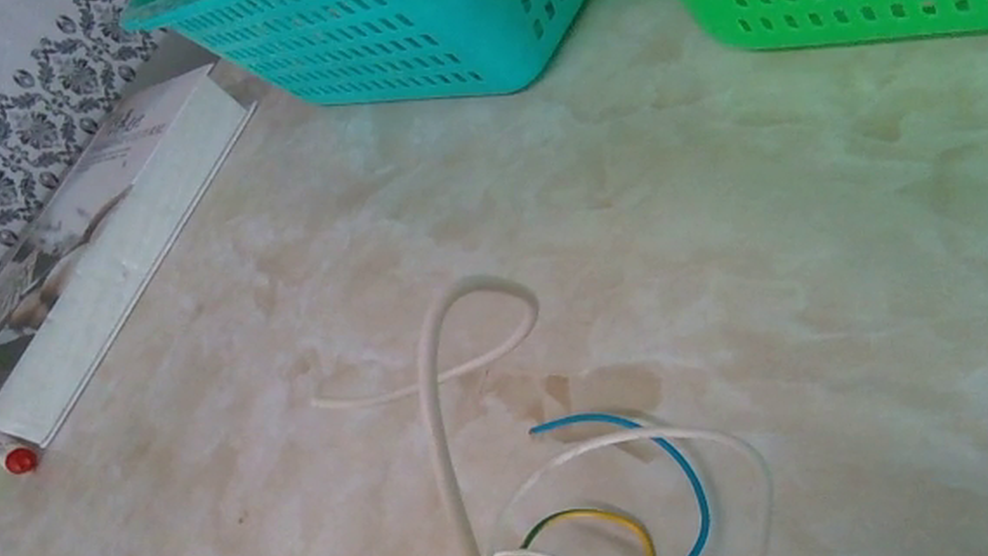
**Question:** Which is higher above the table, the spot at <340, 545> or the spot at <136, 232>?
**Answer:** The spot at <136, 232>.

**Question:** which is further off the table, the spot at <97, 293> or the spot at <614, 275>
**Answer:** The spot at <97, 293>.

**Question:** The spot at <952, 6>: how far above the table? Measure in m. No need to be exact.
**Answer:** 0.02 meters.

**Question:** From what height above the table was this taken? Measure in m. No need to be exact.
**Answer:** 0.16 meters.

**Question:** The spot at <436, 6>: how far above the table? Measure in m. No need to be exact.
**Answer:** 0.06 meters.

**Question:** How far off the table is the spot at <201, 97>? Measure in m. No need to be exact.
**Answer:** 0.03 meters.

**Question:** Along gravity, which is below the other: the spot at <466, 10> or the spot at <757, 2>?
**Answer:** The spot at <757, 2>.

